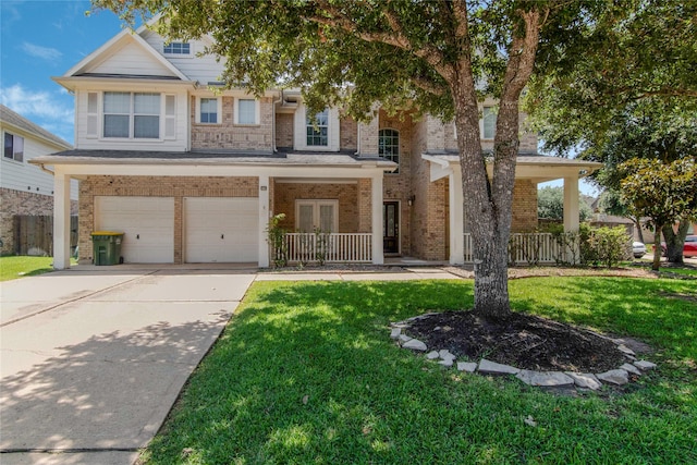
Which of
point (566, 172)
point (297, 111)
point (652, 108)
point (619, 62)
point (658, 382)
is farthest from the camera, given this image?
point (297, 111)

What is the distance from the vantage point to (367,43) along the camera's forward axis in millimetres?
5637

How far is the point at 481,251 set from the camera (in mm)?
4332

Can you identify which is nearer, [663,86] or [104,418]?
[104,418]

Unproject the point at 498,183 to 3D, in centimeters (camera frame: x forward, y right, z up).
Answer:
(439, 186, 61)

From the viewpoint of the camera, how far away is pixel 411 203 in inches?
589

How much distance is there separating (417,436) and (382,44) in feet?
17.6

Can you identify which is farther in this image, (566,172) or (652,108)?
(566,172)

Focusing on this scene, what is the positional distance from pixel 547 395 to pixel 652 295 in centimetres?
562

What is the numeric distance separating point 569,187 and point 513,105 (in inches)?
354

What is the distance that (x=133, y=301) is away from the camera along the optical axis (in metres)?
6.53

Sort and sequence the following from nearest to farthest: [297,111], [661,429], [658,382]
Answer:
[661,429] < [658,382] < [297,111]

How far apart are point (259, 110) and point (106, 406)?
12.1 metres

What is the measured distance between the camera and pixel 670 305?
580cm

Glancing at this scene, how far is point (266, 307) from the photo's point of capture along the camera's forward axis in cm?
575

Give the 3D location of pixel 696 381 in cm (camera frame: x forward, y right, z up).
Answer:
(308, 303, -130)

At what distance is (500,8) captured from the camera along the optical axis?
5.56 m

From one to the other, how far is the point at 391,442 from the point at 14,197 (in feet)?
69.2

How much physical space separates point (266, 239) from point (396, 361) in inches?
327

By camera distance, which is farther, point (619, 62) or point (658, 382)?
point (619, 62)

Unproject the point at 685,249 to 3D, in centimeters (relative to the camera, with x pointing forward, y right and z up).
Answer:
(1967, 1872, -97)

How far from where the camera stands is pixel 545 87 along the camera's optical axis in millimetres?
7355

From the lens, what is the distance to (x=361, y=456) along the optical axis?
2.09m
